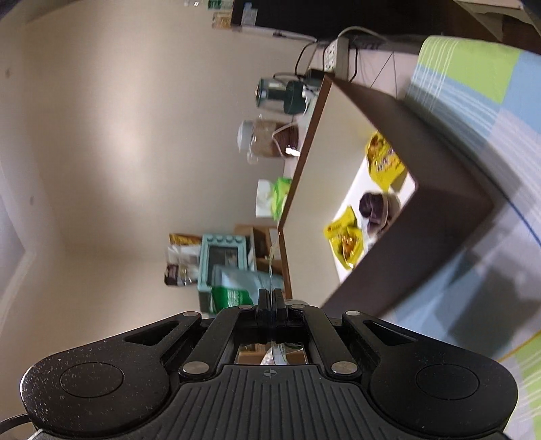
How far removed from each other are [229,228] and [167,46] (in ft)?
3.96

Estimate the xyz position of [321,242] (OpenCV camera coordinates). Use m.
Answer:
(0.113, 0.017, 0.547)

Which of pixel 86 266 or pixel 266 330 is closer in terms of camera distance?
pixel 266 330

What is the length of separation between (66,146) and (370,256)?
1.72 meters

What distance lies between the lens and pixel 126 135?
3.847 ft

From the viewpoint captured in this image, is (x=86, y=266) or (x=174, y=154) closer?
(x=174, y=154)

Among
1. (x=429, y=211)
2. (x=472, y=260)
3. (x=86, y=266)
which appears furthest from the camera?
(x=86, y=266)

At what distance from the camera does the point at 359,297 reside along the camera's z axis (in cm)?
26.0

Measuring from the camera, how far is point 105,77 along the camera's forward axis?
0.92 meters

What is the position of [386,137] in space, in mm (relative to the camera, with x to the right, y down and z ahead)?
(97, -80, 183)

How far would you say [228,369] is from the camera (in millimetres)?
57

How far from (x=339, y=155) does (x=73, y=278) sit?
2076 millimetres

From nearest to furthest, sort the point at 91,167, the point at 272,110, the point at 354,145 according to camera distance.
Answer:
1. the point at 354,145
2. the point at 272,110
3. the point at 91,167

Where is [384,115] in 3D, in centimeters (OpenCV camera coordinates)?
(11.9, -12.3, 22.2)

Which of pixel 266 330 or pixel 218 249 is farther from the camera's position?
pixel 218 249

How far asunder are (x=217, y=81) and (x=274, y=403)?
1321mm

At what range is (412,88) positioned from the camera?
268mm

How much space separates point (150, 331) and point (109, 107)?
1.46 m

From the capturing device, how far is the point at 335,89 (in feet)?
0.99

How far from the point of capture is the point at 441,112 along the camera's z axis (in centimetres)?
22.3

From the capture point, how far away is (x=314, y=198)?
471mm

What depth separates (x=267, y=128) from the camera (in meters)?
0.82

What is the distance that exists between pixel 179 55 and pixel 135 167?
694 mm
